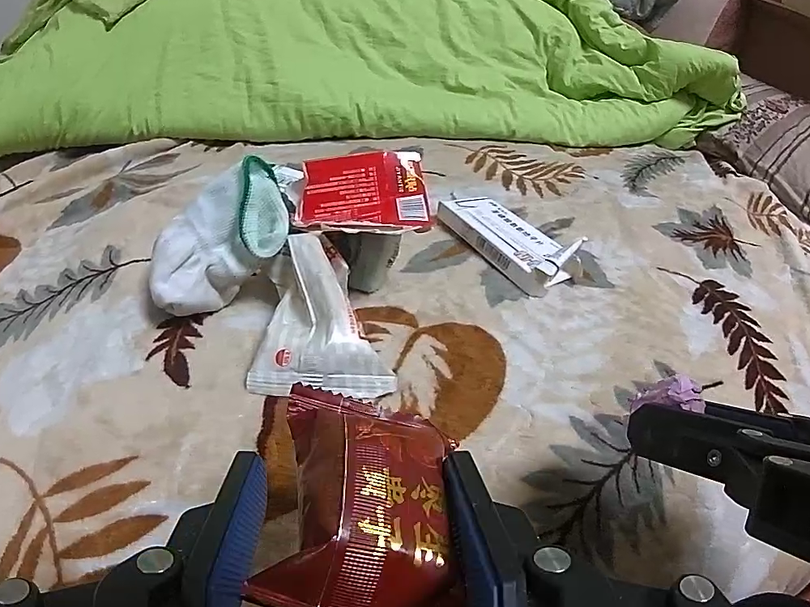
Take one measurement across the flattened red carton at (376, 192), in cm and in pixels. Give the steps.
Actual size ≈ 8.2 cm
Opposite edges: (300, 192), (427, 192)
Size in pixels = 427 - 300 = 127 px
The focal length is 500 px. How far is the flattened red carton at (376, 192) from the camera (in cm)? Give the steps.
Distance from the camera = focal length · actual size / size in pixels = 500 · 8.2 / 127 = 32.3 cm
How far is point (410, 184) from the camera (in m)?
0.311
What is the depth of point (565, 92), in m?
0.650
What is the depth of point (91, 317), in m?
0.284
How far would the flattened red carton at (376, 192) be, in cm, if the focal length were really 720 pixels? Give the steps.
Distance from the camera = focal length · actual size / size in pixels = 720 · 8.2 / 127 = 46.5 cm
